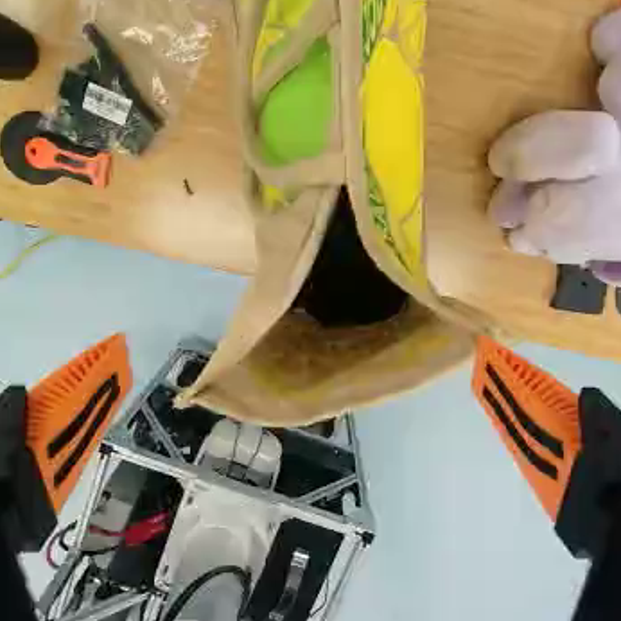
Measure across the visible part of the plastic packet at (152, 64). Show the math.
Real span ≈ 14.6 cm
Edges: (80, 41), (194, 78)
Span in the image = √((194 - 80)² + (78 - 41)²) = 120 px
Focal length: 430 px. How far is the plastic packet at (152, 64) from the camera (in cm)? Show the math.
Distance = focal length × real span / span in the image = 430 × 14.6 / 120 = 52.3 cm
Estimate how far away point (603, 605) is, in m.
0.083
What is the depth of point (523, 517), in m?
1.440
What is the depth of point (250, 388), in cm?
29.8
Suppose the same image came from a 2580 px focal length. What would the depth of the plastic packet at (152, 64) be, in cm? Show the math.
Distance = focal length × real span / span in the image = 2580 × 14.6 / 120 = 313.9 cm
